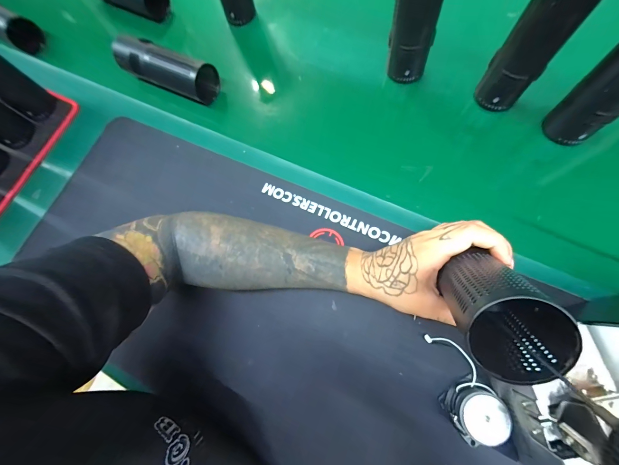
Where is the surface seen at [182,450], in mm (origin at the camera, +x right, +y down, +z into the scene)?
(-93, 158, 194)

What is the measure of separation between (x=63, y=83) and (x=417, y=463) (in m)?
0.754

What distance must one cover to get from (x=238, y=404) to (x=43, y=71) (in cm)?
59.3

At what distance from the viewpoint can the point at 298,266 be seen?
0.279m

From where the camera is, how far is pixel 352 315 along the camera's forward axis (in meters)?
0.310

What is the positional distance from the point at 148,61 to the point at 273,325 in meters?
0.453

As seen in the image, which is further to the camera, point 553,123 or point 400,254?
point 553,123

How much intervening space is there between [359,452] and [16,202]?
680mm

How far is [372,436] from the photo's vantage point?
29.4cm

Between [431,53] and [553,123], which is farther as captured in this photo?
[431,53]

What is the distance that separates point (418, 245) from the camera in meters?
0.243

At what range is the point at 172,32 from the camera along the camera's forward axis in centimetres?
57.7

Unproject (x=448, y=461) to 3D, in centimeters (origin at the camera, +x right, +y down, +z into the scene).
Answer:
(13.8, 22.7, 26.5)

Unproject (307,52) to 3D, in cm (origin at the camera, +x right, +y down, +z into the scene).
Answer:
(-0.3, -30.6, 45.4)

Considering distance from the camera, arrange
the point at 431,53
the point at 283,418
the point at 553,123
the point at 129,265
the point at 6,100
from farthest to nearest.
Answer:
1. the point at 6,100
2. the point at 431,53
3. the point at 553,123
4. the point at 283,418
5. the point at 129,265

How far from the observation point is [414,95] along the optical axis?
446 millimetres

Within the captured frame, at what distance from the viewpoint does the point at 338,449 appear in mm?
293

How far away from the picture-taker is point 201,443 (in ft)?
0.687

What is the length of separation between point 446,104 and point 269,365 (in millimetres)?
474

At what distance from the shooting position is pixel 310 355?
1.034ft

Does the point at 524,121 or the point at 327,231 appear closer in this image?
the point at 327,231

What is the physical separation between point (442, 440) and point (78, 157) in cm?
70.0

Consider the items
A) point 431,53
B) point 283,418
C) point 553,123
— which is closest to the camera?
point 283,418
